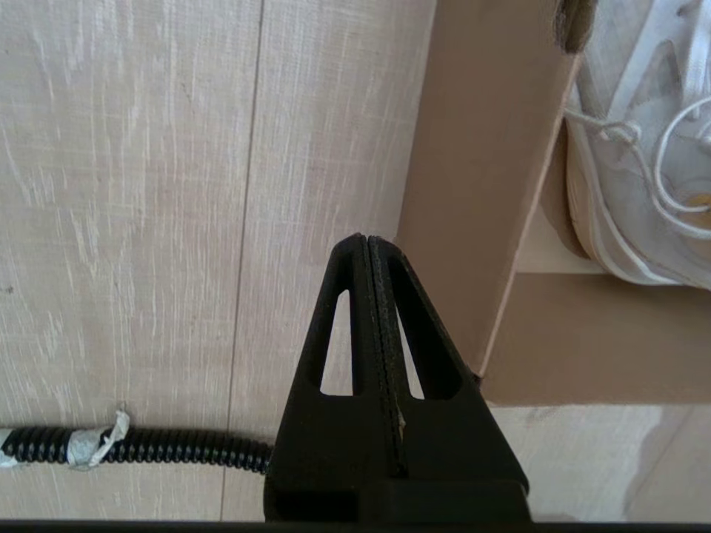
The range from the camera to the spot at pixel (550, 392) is 19.3 centimeters.
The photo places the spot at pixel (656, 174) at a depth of 22.2 centimeters.
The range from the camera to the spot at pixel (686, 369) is 21.6 centimeters.
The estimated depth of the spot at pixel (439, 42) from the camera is 22.7 centimeters.
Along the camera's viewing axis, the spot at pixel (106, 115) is 22.4 centimeters out.
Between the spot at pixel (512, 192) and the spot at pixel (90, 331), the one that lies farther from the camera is the spot at pixel (90, 331).
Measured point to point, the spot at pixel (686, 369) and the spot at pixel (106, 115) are 28.9 centimeters apart.
